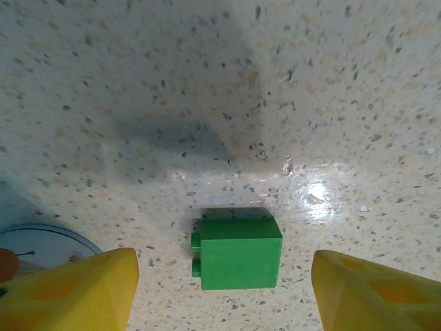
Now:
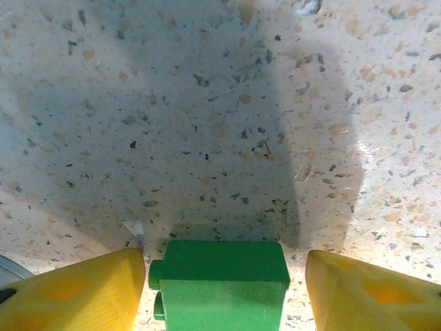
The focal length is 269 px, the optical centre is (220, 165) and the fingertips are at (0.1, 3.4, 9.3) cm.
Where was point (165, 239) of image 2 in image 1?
[198, 219]
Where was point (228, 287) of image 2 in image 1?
[244, 243]
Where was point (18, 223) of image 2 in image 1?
[100, 211]
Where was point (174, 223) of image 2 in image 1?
[205, 207]
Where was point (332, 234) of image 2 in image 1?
[308, 212]
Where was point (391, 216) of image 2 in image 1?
[343, 197]
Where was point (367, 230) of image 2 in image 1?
[330, 208]
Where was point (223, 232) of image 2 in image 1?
[237, 212]
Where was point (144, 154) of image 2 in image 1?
[190, 160]
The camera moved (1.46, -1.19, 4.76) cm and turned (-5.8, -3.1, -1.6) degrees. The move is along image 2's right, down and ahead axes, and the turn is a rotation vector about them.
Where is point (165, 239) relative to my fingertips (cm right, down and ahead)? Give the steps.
Same point in image 1: (198, 219)
Lens distortion: small
With the camera's turn undone = (198, 219) rotated by (5.8, 3.1, 1.6) degrees = (212, 191)
Parallax in y = 191 - 239 = -48 px
Pixels from centre = 191 - 165 = 26 px
Depth = (focal length × move down - pixels from centre × move ahead) / parallax = (269 × (-1.19) - 26 × 4.76) / (-48) = (-320.11 - 123.76) / (-48) = -443.87 / (-48) = 9.2 cm
Right of the camera = (x - centre x) × depth / focal length = (165 - 220) × 9.2 / 269 = -1.9 cm
Down from the camera = (y - centre y) × depth / focal length = (239 - 165) × 9.2 / 269 = 2.5 cm
Offset = (right, down, depth) - fingertips = (-1.9, 2.5, 9.2) - (0.1, 3.4, 9.3) = (-2.0, -0.9, -0.1) cm
Is that point where the fingertips would close? maybe
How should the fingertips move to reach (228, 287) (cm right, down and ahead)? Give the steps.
Same point in image 1: (244, 243)
Lens distortion: small
With the camera's turn undone = (244, 243) rotated by (5.8, 3.1, 1.6) degrees = (256, 215)
Parallax in y = 215 - 287 = -72 px
Pixels from centre = 215 - 165 = 50 px
Depth = (focal length × move down - pixels from centre × move ahead) / parallax = (269 × (-1.19) - 50 × 4.76) / (-72) = (-320.11 - 238) / (-72) = -558.11 / (-72) = 7.8 cm
Right of the camera = (x - centre x) × depth / focal length = (228 - 220) × 7.8 / 269 = 0.2 cm
Down from the camera = (y - centre y) × depth / focal length = (287 - 165) × 7.8 / 269 = 3.5 cm
Offset = (right, down, depth) - fingertips = (0.2, 3.5, 7.8) - (0.1, 3.4, 9.3) = (0.1, 0.1, -1.5) cm
Is that point where the fingertips would close? yes
